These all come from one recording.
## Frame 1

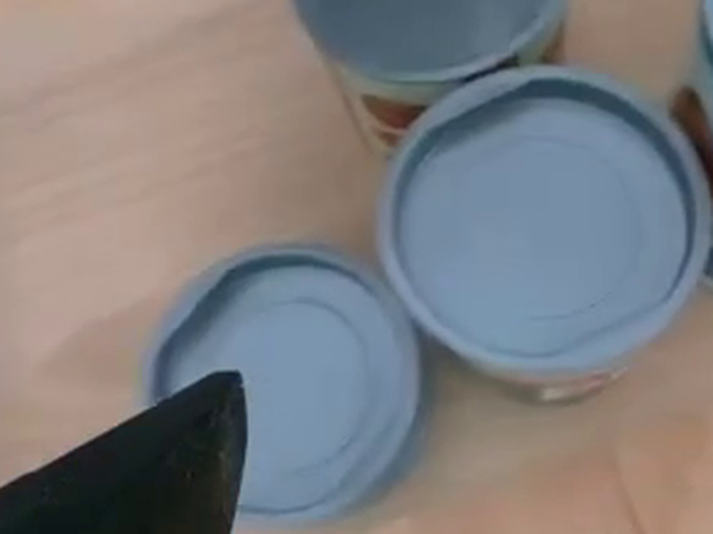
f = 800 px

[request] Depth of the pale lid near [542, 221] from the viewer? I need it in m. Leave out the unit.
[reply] 0.158
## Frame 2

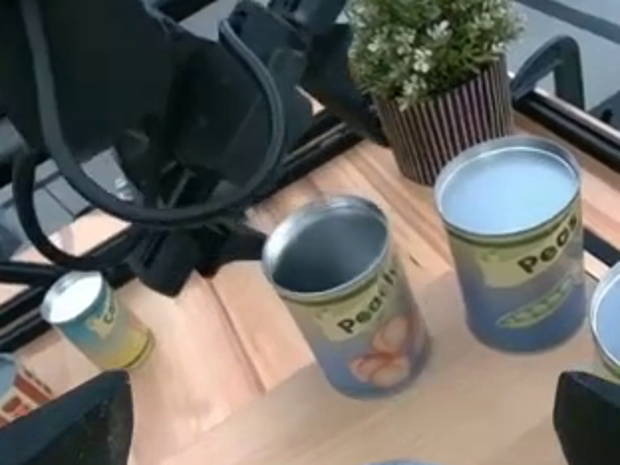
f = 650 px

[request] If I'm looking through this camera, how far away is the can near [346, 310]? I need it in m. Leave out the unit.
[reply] 0.323
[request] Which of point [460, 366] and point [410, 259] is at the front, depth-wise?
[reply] point [460, 366]
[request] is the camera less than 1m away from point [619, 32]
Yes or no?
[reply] no
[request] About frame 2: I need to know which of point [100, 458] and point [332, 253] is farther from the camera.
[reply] point [332, 253]
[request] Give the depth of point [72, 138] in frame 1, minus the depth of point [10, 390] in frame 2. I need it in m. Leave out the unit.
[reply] -0.368
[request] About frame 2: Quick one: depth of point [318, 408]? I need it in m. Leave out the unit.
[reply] 0.377
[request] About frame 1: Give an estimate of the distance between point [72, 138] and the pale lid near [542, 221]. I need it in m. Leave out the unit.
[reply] 0.159
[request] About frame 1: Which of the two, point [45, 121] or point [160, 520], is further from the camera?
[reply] point [45, 121]
